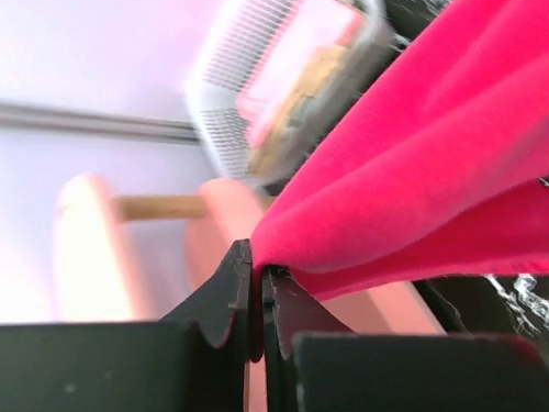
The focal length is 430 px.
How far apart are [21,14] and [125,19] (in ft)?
0.442

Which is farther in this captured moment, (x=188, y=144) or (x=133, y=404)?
(x=188, y=144)

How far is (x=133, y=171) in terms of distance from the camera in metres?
0.686

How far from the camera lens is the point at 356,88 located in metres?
0.591

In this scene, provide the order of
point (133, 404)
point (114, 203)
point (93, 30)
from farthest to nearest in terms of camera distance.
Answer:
1. point (93, 30)
2. point (114, 203)
3. point (133, 404)

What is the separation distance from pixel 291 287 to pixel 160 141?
71.8 cm

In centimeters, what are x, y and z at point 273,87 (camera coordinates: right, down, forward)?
(-0.1, -18.2, 64.9)

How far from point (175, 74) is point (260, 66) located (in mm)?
154

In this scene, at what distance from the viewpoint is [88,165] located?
64.8 centimetres

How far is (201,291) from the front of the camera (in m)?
0.092

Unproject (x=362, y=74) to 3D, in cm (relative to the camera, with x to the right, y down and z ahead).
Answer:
(11.8, -17.7, 56.8)

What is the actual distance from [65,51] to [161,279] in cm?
35.6

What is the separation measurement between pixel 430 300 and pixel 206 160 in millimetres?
463

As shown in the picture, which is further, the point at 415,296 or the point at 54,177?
the point at 54,177

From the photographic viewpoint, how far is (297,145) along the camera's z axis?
2.001 feet

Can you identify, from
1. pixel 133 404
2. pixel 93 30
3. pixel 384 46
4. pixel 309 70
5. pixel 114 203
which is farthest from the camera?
pixel 93 30

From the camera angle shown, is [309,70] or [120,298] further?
[309,70]

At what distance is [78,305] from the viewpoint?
42.2 centimetres

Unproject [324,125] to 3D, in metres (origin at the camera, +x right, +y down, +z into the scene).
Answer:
(0.073, -0.118, 0.626)

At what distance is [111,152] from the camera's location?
69.1 centimetres

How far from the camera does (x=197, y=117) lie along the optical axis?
2.404 feet

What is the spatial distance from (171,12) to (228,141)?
0.709 ft

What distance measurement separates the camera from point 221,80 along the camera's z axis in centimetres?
75.7
